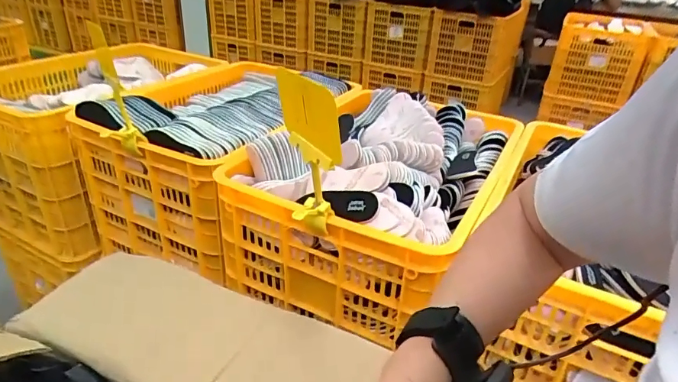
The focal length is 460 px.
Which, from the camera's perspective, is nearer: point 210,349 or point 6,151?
point 210,349

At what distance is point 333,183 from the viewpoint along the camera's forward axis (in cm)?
71.6

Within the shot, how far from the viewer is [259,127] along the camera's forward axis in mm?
939

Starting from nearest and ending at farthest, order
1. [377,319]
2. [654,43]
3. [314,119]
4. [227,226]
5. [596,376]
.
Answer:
[314,119] < [596,376] < [377,319] < [227,226] < [654,43]

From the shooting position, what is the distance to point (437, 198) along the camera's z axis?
0.820 metres

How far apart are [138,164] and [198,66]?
0.530m

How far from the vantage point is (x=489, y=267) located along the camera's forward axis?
34.2cm

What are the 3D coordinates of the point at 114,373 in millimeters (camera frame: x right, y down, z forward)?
(-260, 212, 533)

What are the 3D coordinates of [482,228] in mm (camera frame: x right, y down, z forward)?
(116, 31, 371)

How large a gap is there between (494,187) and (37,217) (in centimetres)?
102.8

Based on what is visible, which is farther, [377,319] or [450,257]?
[377,319]

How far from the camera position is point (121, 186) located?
94.2 centimetres

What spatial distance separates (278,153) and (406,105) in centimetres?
29.9

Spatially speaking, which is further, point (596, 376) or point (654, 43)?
point (654, 43)

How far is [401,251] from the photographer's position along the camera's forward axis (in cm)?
61.5

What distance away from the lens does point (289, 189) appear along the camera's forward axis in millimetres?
766

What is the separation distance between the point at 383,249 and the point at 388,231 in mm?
26

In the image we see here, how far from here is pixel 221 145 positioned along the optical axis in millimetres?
835

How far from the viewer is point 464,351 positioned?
0.318 m

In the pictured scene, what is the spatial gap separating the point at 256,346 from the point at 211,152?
383 mm

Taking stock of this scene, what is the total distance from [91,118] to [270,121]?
349 mm

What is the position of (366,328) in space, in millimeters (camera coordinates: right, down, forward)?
(44, 218, 726)

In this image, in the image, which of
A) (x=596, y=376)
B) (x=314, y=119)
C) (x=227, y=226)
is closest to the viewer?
(x=314, y=119)
